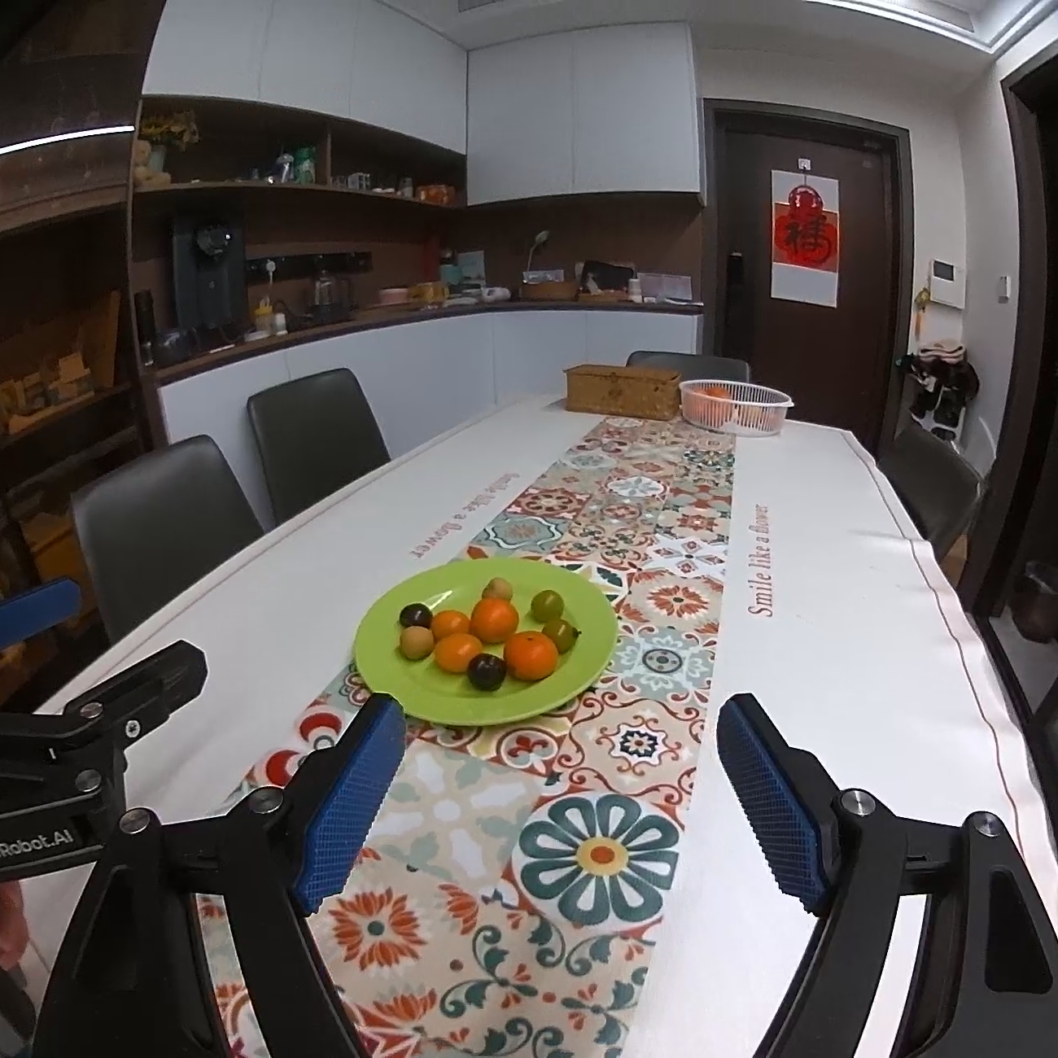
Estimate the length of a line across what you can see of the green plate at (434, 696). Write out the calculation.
Real size: about 21.4 cm
Edges: (355, 649), (617, 634)
Size in pixels = sqrt((617 - 355)^2 + (649 - 634)^2) = 262 px
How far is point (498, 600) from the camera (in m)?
0.411
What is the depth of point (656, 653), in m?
0.406
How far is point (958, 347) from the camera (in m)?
1.489
